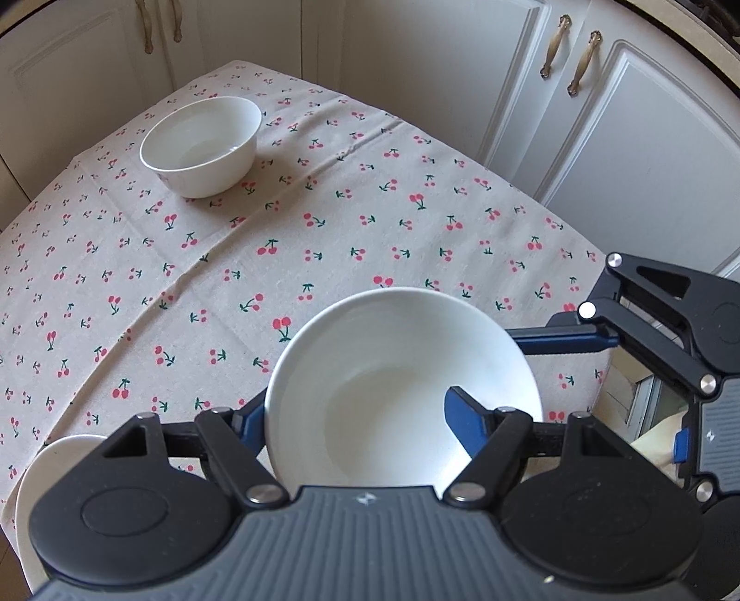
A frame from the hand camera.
which farther the surface at <134, 90> vs the small white bowl located at <201, 146> - The surface at <134, 90>
farther one between the surface at <498, 132> and the surface at <383, 193> - The surface at <498, 132>
distance camera to the cherry-print cloth located at <324, 222> - 26 cm
